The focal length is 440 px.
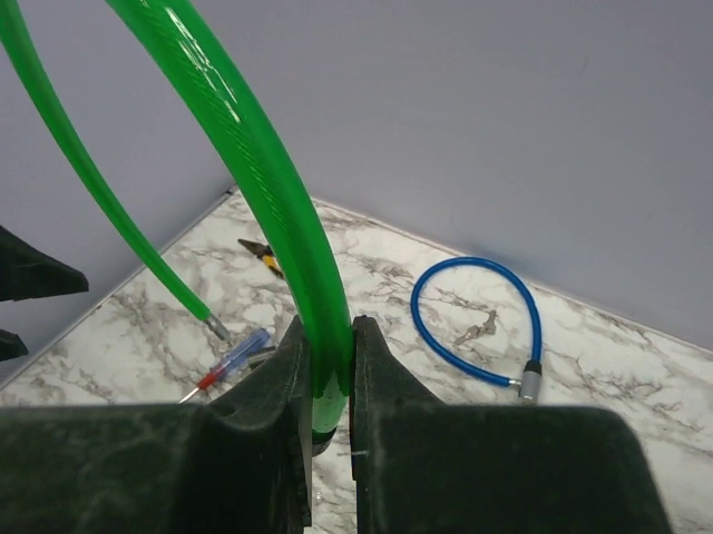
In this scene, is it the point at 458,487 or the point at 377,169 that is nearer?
the point at 458,487

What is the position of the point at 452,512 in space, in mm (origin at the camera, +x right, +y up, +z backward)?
(6, -17, -30)

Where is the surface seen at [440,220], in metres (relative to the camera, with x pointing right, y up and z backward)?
(0.129, 0.079, -0.701)

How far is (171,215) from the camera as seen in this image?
869 mm

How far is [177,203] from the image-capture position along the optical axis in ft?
2.86

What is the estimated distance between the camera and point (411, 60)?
53.0cm

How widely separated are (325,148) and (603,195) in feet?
1.43

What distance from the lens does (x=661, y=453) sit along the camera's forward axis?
48.3 cm

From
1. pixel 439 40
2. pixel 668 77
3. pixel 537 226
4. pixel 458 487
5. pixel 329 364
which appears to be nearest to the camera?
pixel 458 487

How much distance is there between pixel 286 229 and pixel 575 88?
0.45 meters

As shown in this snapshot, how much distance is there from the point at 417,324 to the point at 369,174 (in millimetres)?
263

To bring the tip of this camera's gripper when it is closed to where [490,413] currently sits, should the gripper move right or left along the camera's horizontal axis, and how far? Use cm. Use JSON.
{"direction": "right", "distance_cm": 1.6}

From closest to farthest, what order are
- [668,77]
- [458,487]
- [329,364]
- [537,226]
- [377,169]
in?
1. [458,487]
2. [329,364]
3. [668,77]
4. [537,226]
5. [377,169]

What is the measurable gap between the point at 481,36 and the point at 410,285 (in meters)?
0.36

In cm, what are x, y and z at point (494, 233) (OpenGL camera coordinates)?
(19.9, 5.5, -64.7)

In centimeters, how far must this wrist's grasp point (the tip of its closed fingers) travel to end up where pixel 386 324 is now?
49.5

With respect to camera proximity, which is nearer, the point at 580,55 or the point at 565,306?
the point at 580,55

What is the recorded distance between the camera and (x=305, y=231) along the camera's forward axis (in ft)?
0.33

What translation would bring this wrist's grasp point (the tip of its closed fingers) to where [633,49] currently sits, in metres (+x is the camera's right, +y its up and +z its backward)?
(0.253, 0.219, -0.241)

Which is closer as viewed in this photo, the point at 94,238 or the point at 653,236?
the point at 653,236

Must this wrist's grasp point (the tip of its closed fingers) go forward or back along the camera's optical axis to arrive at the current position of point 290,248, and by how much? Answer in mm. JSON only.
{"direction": "back", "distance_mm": 49}

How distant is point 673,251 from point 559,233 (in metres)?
0.13

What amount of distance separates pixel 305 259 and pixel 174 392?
0.60 meters

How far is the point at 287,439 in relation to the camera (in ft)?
0.22

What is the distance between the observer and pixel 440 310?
647mm

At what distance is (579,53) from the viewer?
1.368 feet

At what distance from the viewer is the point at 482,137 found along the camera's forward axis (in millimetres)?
546
